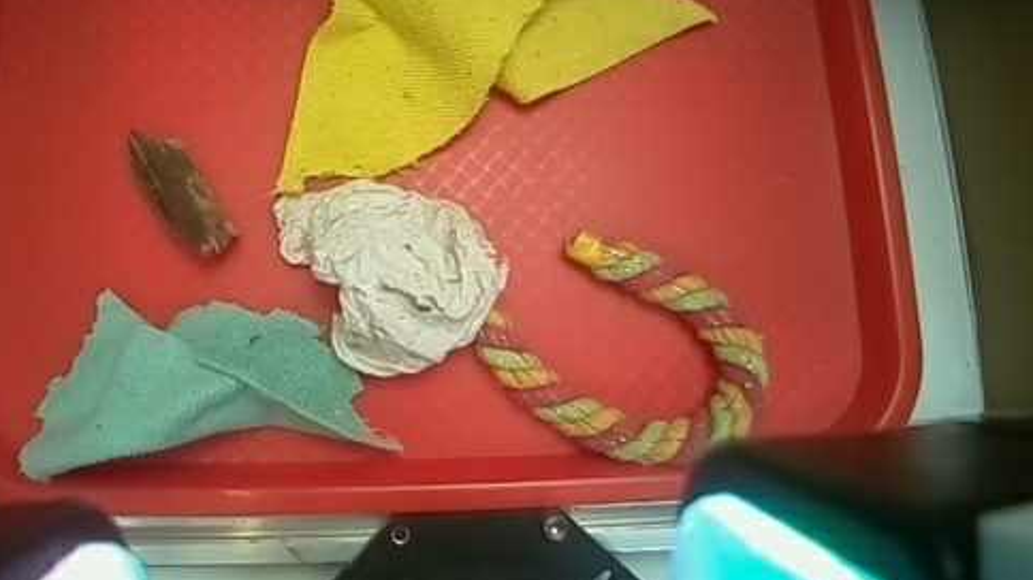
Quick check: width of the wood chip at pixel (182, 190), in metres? 0.024
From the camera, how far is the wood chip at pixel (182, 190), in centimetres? 28.2
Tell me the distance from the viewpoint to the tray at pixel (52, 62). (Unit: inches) 11.8
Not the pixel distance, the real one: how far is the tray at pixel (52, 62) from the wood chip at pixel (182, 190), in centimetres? 9.0
